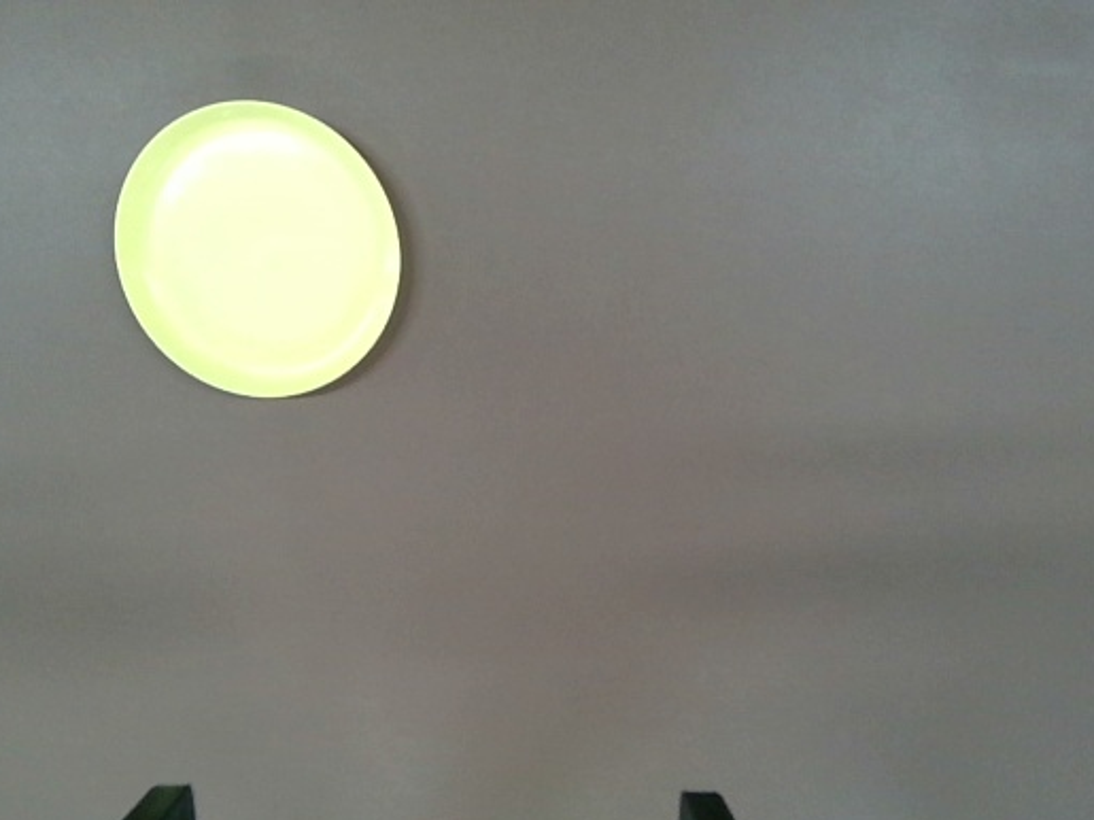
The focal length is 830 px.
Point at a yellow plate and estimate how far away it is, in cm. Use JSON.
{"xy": [260, 247], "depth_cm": 54.8}
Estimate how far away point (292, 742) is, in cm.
66.9
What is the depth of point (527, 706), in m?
0.66
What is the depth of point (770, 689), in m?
0.66
